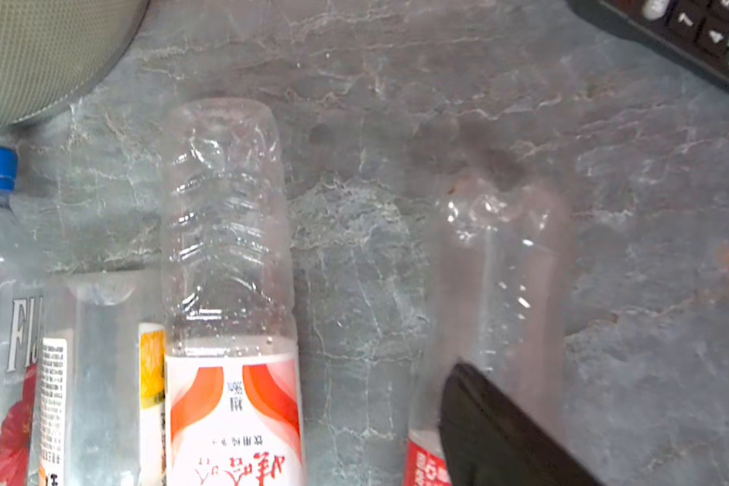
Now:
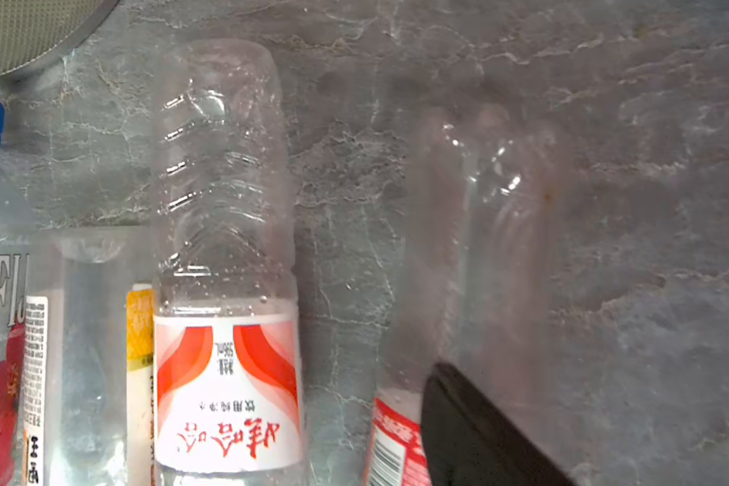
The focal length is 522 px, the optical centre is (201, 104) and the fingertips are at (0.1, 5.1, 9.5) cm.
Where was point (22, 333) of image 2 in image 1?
[38, 373]
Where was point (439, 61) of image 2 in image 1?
[419, 115]
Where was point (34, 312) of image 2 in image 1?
[52, 354]
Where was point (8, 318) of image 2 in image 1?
[25, 359]
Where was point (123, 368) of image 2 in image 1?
[136, 406]
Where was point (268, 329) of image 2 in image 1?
[274, 368]
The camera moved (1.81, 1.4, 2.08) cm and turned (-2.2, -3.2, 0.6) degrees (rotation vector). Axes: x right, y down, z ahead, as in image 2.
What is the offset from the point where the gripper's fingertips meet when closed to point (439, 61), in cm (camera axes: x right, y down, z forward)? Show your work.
In image 1: (419, 115)
Lens distortion: small, but non-square pixels can throw off triangulation
Depth by eye ≈ 27.1 cm
Right of the camera = (x - centre x) × depth / focal length = (439 - 201) × 27.1 / 522 = 12.4 cm
Down from the camera = (y - centre y) × depth / focal length = (61 - 104) × 27.1 / 522 = -2.2 cm
Offset = (right, down, depth) - fingertips = (12.4, -2.2, 27.1) - (0.1, 5.1, 9.5) = (12.3, -7.3, 17.6) cm
Between the fingers? no
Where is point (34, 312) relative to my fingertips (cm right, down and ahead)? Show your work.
In image 1: (52, 354)
Lens distortion: small
With the camera's turn undone = (52, 354) rotated by (2.2, 3.2, -0.6) degrees = (88, 328)
Parallax in x = 88 - 34 = 54 px
Pixels from centre = 88 - 201 = -113 px
Depth = (focal length × move right - pixels from centre × move ahead) / parallax = (522 × 1.81 - (-113) × 2.08) / 54 = (944.82 - (-235.04)) / 54 = 1179.86 / 54 = 21.8 cm
Right of the camera ≈ -7.0 cm
Down from the camera ≈ 8.1 cm
Offset = (right, down, depth) - fingertips = (-7.0, 8.1, 21.8) - (0.1, 5.1, 9.5) = (-7.1, 3.0, 12.3) cm
Between the fingers? no
